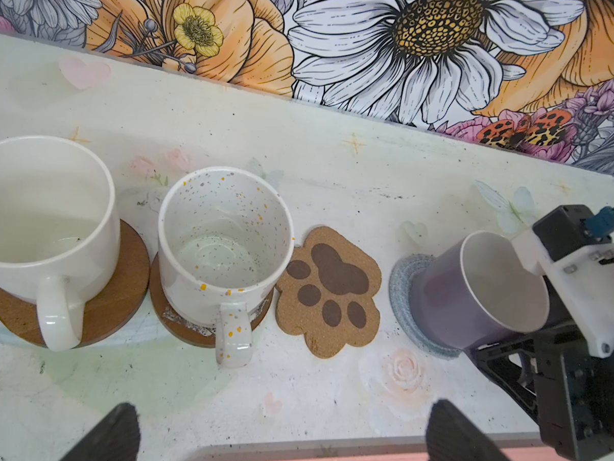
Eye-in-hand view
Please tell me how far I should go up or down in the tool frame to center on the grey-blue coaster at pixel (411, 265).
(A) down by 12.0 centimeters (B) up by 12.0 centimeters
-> A
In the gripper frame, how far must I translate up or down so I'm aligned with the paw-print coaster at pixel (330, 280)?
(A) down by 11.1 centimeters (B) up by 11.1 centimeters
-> A
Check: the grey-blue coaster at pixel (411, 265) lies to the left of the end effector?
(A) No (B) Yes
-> A
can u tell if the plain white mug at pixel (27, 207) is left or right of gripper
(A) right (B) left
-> B
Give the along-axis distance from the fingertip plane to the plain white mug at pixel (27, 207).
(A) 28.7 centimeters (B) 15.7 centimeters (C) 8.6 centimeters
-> B
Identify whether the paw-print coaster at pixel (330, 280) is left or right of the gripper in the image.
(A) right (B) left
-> A
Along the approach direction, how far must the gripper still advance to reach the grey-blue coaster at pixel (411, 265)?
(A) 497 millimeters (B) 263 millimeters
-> B
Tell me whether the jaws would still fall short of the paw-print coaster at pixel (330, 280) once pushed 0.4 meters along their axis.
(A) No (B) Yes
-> A
